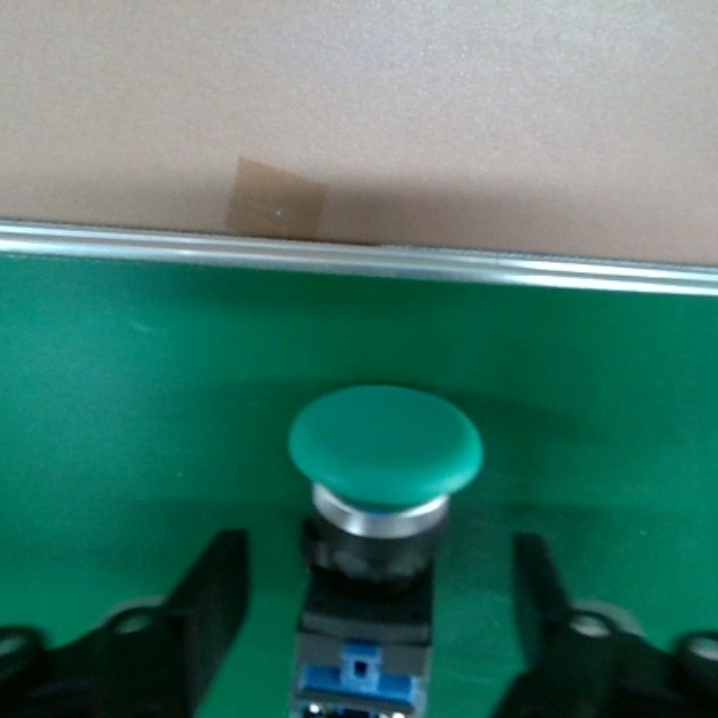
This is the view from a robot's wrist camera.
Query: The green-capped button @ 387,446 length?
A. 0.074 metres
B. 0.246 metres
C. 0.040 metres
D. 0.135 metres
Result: C
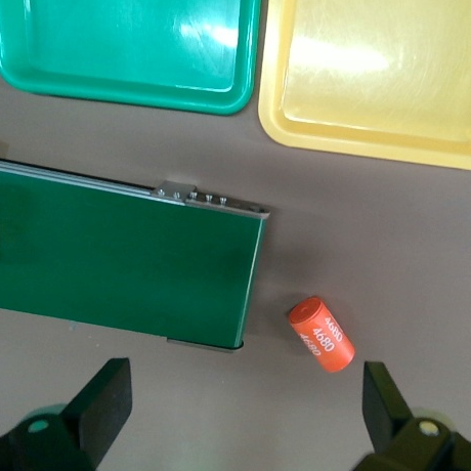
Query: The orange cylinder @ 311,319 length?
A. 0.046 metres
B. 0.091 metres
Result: B
